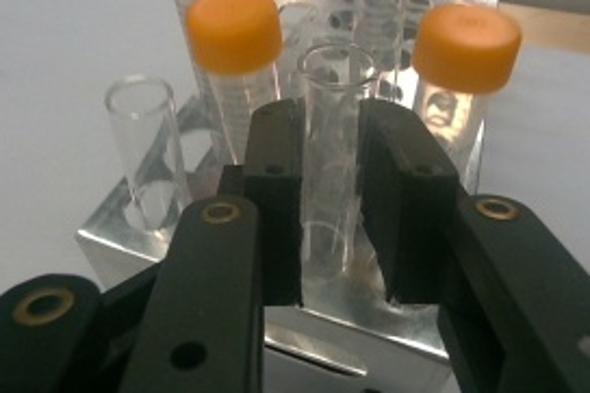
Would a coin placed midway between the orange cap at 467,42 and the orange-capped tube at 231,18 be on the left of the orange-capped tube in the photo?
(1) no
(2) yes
1
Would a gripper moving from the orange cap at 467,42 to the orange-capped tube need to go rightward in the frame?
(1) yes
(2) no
2
